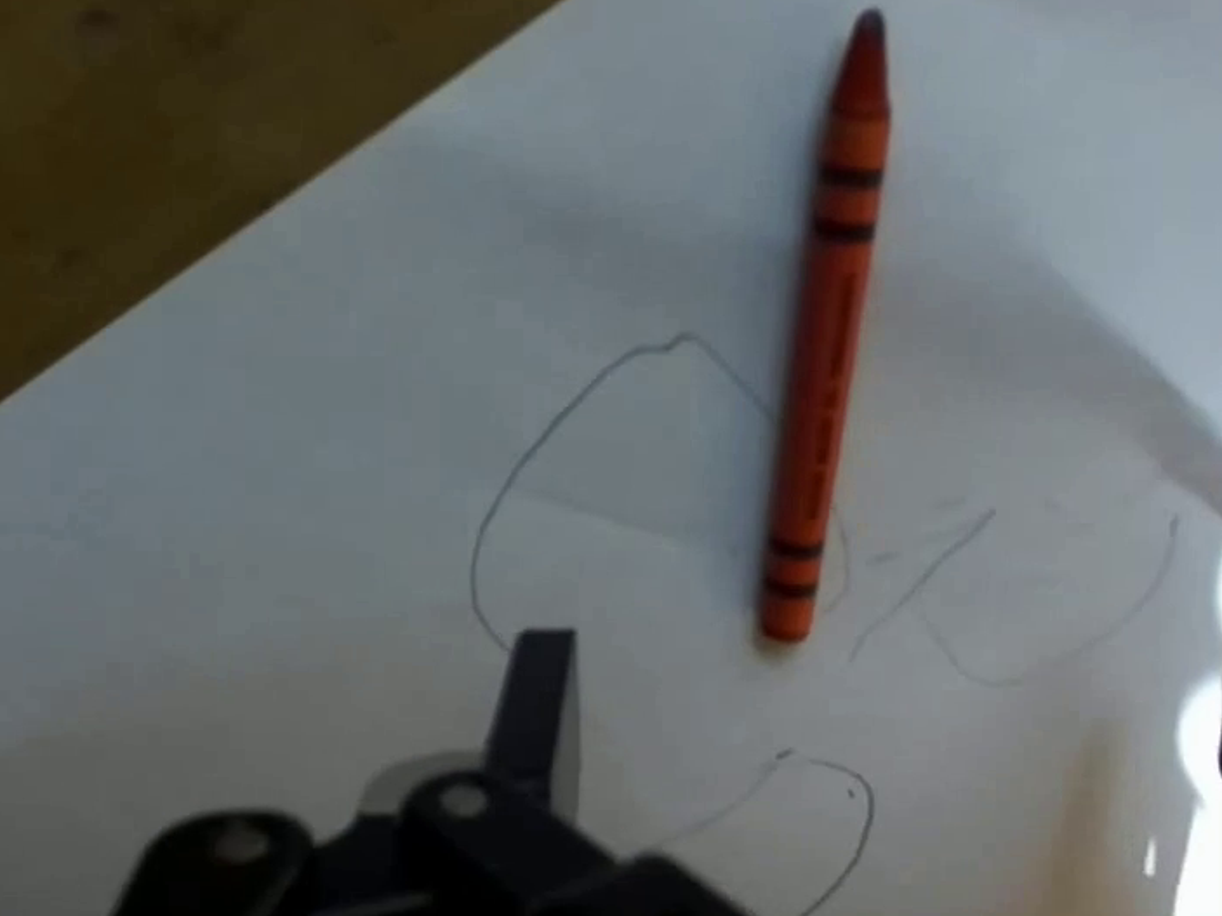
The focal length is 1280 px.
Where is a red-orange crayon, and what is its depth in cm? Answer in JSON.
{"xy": [823, 351], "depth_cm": 16.6}
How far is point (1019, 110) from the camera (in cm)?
15.6
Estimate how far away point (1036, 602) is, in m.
0.191
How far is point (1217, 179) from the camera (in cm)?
16.2
